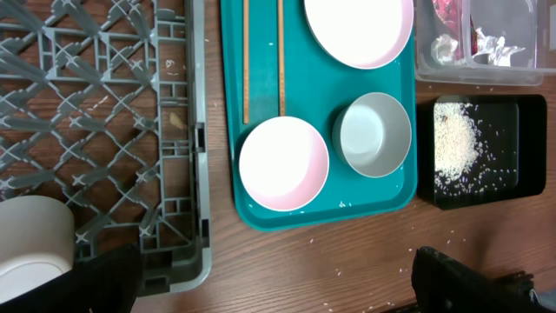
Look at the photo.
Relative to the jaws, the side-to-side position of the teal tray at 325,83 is 3 inches right.
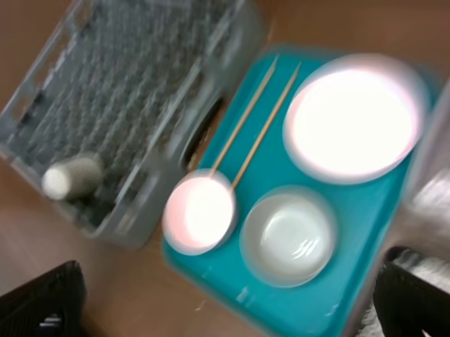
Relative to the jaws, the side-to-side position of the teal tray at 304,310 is 4 inches right.
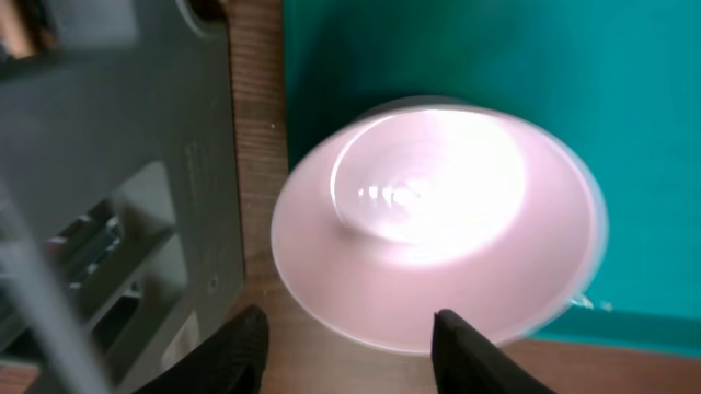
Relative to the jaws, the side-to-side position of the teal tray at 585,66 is 4 inches right.
